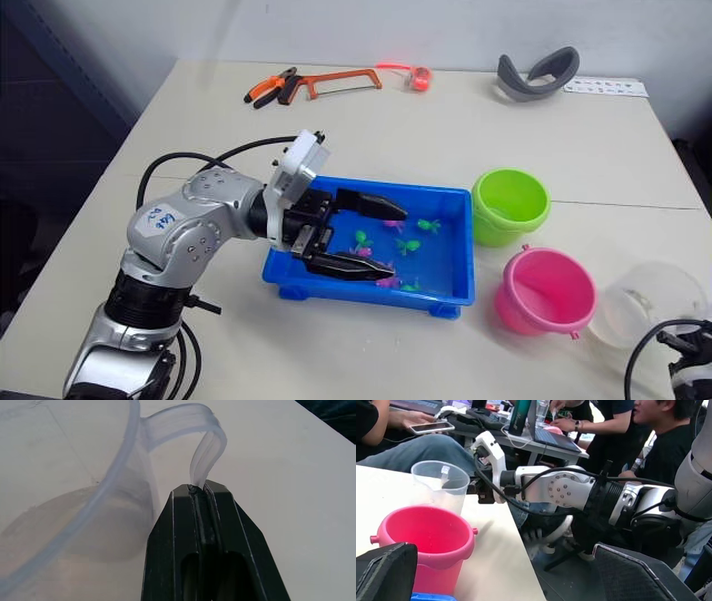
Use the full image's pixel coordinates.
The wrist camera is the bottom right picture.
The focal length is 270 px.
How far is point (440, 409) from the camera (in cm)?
105.1
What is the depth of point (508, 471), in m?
0.413
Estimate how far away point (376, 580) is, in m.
0.064
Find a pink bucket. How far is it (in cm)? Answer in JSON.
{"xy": [424, 537], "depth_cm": 34.3}
